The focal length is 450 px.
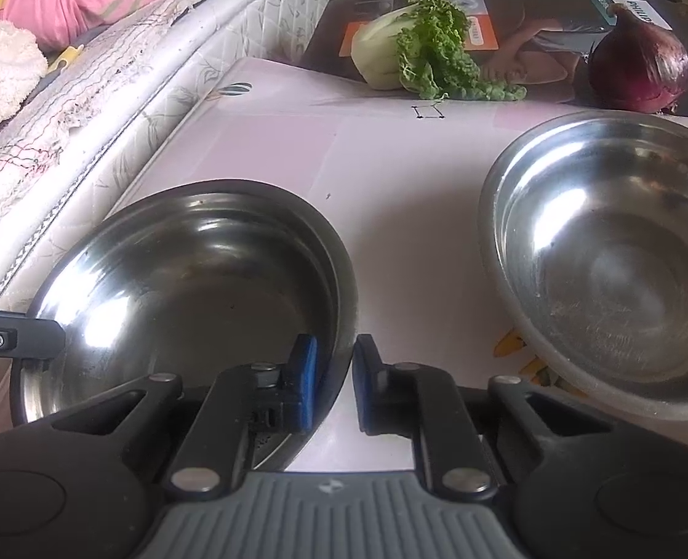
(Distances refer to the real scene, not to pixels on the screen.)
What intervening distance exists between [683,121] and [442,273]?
289 mm

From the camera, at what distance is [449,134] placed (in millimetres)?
293

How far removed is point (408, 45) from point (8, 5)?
0.527 metres

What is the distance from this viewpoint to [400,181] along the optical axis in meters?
0.276

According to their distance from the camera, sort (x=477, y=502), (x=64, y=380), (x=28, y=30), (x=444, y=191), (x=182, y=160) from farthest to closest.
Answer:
(x=28, y=30)
(x=182, y=160)
(x=444, y=191)
(x=64, y=380)
(x=477, y=502)

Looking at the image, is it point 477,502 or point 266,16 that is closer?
point 477,502

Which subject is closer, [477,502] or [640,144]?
[477,502]

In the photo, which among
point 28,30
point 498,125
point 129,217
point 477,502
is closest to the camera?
point 477,502

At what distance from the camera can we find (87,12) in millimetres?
481

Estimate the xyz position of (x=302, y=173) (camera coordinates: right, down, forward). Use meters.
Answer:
(-0.027, -0.070, 0.297)

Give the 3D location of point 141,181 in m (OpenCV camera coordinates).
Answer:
(-0.164, -0.077, 0.342)

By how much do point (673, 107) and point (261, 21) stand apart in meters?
0.597

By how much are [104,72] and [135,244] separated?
320 mm

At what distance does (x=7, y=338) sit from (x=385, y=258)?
189 mm

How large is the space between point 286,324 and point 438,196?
0.429 feet

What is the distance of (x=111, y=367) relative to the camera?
0.185 m

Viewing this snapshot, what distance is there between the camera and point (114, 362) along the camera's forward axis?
0.186m

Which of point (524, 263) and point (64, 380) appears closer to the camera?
point (64, 380)

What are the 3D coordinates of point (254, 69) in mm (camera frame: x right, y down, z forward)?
(-93, -218, 440)

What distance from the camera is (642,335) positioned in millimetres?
184

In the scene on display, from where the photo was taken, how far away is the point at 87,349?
0.183m

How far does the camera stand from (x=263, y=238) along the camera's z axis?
0.192 m

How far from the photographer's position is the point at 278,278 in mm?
191
